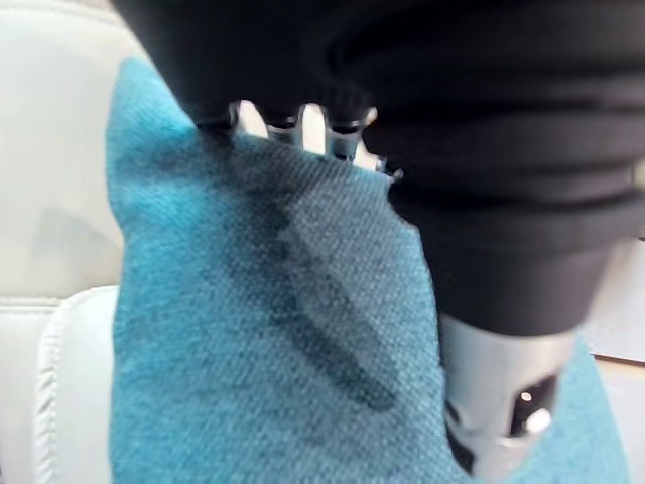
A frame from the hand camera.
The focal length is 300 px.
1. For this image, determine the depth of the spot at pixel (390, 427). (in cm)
9.3 centimeters
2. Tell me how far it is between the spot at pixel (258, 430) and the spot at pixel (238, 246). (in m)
0.059 meters
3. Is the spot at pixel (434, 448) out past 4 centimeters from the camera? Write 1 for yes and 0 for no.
1
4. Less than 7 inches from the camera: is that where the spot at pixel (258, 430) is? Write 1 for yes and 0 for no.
1
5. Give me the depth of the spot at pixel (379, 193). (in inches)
4.7 inches
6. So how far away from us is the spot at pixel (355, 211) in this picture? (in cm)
11.7 centimeters
